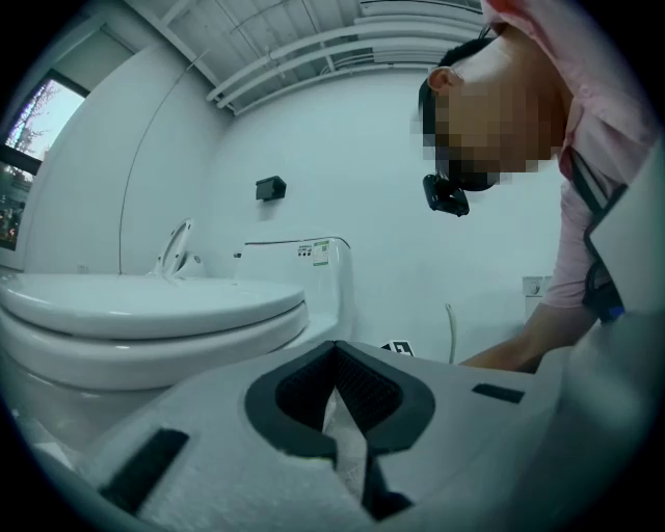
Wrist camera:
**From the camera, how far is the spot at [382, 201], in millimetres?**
732

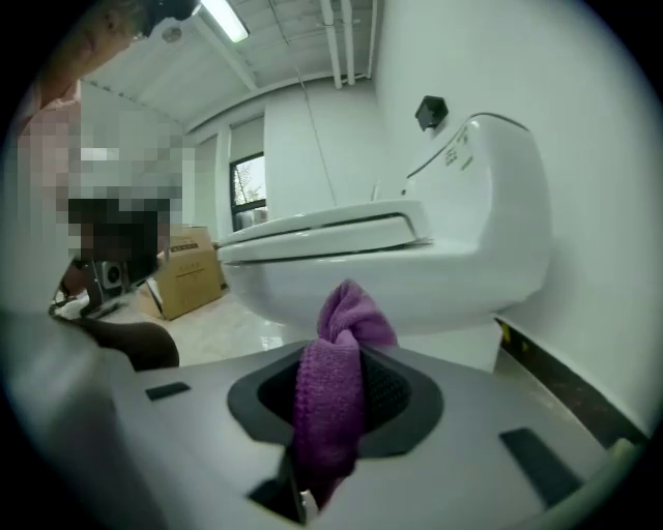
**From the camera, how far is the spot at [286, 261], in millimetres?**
204

